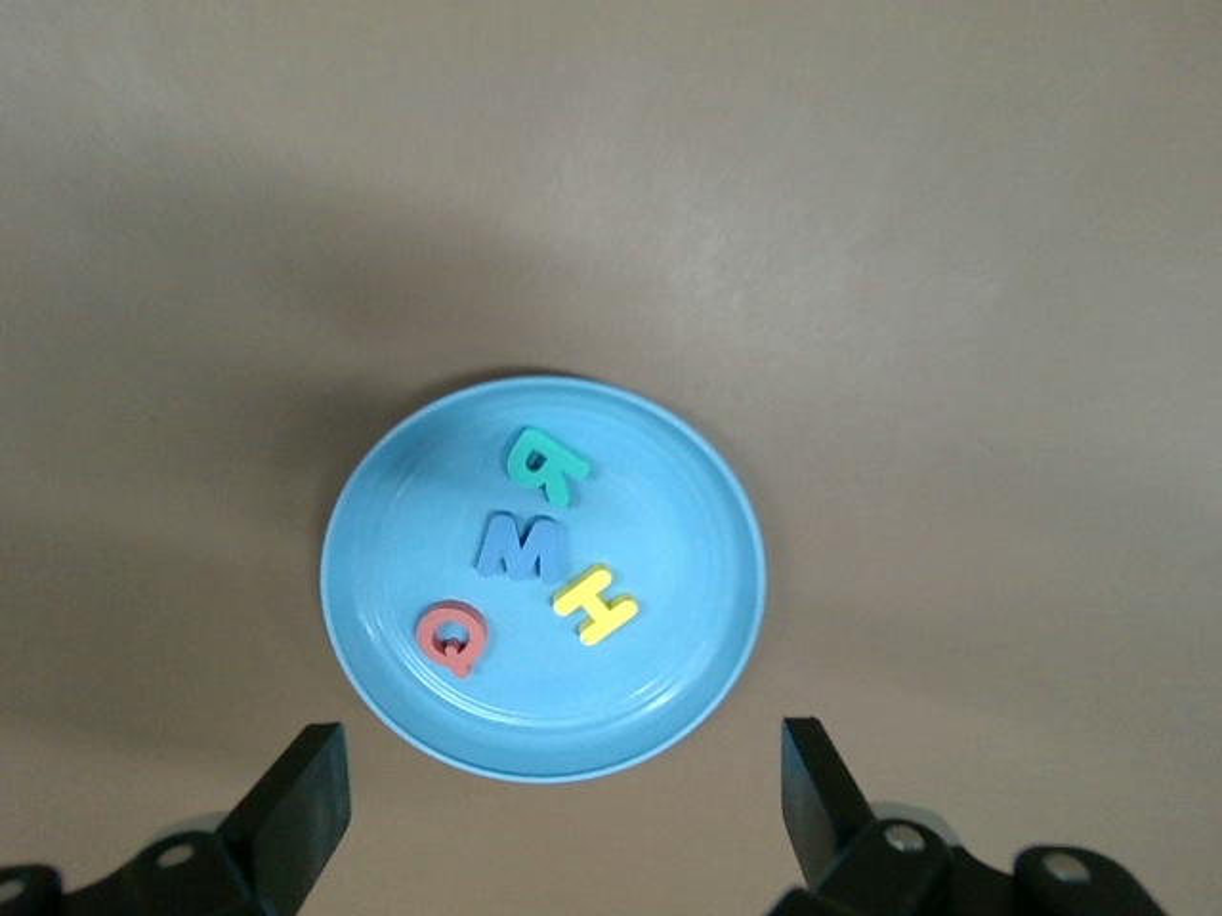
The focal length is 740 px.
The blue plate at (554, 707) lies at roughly 36.2cm from the camera.
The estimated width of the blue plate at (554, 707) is 19.7cm.
